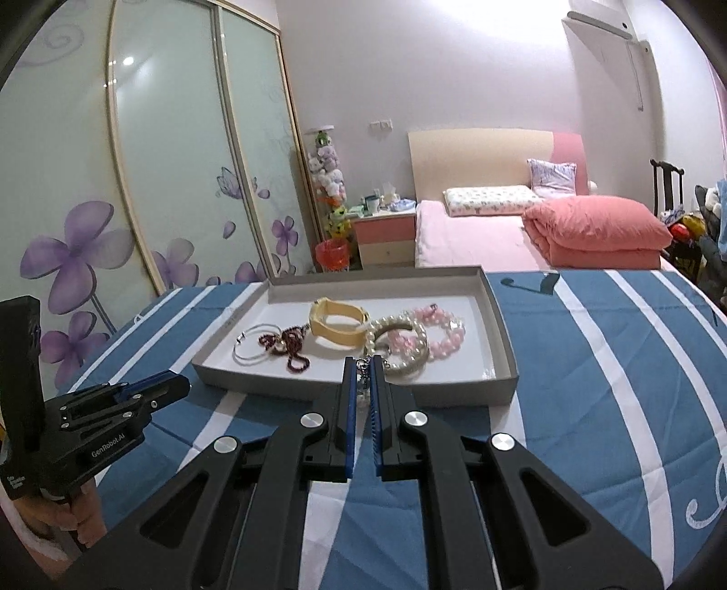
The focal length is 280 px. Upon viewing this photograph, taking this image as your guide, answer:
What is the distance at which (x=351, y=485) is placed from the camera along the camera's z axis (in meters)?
0.170

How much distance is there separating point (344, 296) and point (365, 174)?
1.980m

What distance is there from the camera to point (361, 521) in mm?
142

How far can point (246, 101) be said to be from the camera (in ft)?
4.481

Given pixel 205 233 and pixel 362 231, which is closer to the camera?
pixel 205 233

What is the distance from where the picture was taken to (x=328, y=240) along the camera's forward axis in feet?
7.458

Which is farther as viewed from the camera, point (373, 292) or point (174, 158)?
point (174, 158)

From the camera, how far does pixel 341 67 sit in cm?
169.8

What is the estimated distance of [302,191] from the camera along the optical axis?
2160 millimetres

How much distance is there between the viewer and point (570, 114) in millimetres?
1445

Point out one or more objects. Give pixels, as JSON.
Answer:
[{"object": "small dangling earring", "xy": [362, 369]}]

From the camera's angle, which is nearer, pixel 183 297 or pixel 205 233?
pixel 183 297

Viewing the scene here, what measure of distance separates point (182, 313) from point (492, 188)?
206.1 centimetres

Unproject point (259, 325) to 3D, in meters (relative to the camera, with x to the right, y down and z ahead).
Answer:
(-0.143, 0.043, 0.370)

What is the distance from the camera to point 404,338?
0.291 m

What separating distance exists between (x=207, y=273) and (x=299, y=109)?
163.0 centimetres

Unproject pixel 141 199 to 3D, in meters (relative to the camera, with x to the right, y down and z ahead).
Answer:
(-0.874, -0.377, 0.799)

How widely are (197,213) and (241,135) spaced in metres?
0.608
